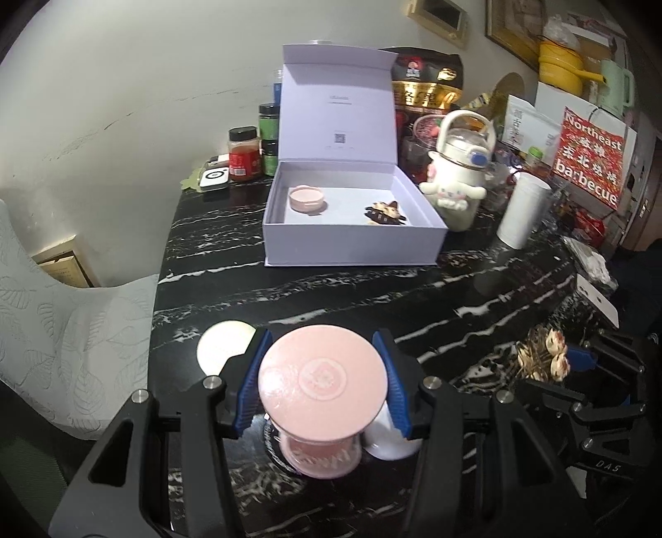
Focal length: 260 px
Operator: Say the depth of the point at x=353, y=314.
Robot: I'd say 10.2 in.
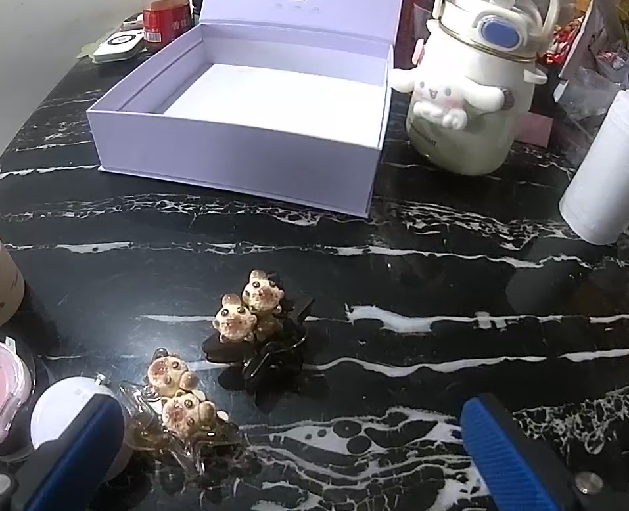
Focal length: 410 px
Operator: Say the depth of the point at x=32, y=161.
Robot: I'd say 12.3 in.
